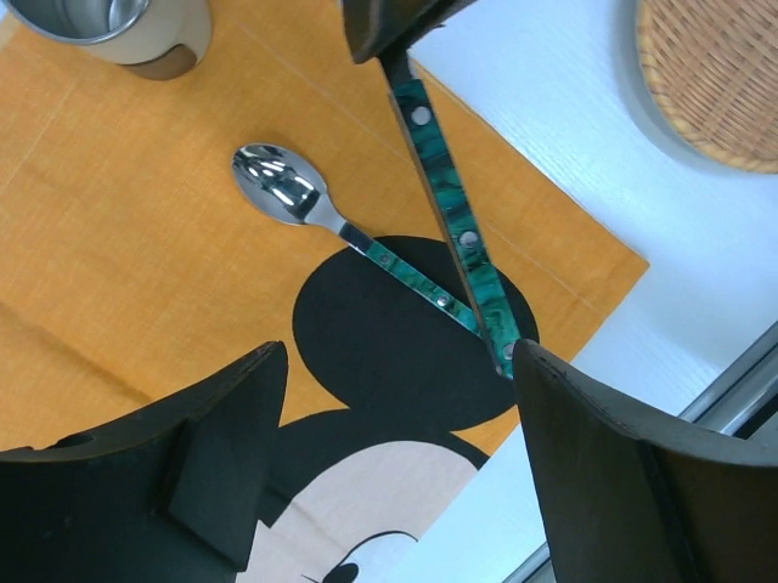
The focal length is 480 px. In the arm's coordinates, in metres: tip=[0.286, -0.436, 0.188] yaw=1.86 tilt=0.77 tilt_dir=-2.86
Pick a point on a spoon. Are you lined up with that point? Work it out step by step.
Spoon: pixel (292, 194)
Going straight down, the gripper lands at: (399, 296)
Offset right in the picture: about -0.065 m
Offset up in the picture: about 0.064 m
Picture right, in the arm's axes = (cos(yaw), sin(yaw)) = (cos(1.86), sin(1.86)) = (-0.285, 0.958)
Picture up, in the arm's axes = (-sin(yaw), cos(yaw)) = (-0.958, -0.285)
Move = offset right * picture right + offset up * picture up = -0.065 * (-0.285, 0.958) + 0.064 * (-0.958, -0.285) = (-0.043, -0.081) m
Goal = tip + move = (0.286, -0.436) + (-0.043, -0.081) = (0.243, -0.517) m
Length of the move = sqrt((-0.043)^2 + (-0.081)^2) = 0.092 m
Lined up (within 0.02 m)? 0.092 >= 0.02, so no
